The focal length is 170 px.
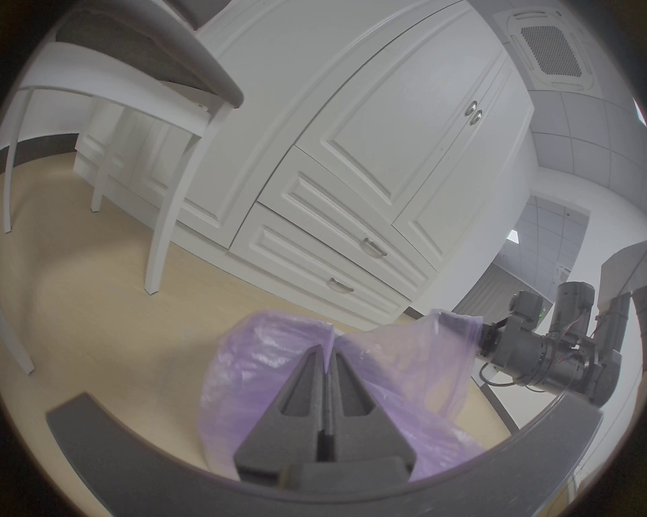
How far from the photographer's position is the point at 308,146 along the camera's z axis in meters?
0.41

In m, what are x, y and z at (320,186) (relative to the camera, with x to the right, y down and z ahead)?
(-0.007, -0.205, 0.468)

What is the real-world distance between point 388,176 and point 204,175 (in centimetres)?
53.8

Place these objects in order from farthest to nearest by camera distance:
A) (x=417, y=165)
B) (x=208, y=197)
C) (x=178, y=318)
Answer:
(x=417, y=165), (x=208, y=197), (x=178, y=318)

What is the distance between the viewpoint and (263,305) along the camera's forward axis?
21.08 inches

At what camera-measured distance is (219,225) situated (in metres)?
0.46

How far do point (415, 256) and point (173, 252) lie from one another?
0.85 m

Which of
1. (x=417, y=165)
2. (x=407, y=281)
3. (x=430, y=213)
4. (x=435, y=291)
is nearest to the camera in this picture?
(x=417, y=165)

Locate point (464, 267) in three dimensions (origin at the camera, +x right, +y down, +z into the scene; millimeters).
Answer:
(1591, 85, 1632)

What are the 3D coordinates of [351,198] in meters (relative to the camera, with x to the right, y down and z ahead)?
(0.084, -0.182, 0.500)

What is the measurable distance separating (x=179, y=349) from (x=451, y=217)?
3.106 ft

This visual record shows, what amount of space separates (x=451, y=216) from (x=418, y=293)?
376mm

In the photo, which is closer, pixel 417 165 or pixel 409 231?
pixel 417 165

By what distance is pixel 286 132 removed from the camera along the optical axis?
1.271 ft

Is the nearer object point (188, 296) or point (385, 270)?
point (188, 296)

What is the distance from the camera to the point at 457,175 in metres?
0.53

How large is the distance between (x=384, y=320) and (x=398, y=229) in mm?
459

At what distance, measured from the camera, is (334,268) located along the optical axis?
605mm

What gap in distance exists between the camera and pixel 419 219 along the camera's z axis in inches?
23.05

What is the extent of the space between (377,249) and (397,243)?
0.09m

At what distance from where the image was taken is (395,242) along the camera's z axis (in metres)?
0.60

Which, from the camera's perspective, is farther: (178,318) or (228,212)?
(228,212)

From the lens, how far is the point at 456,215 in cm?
61.0
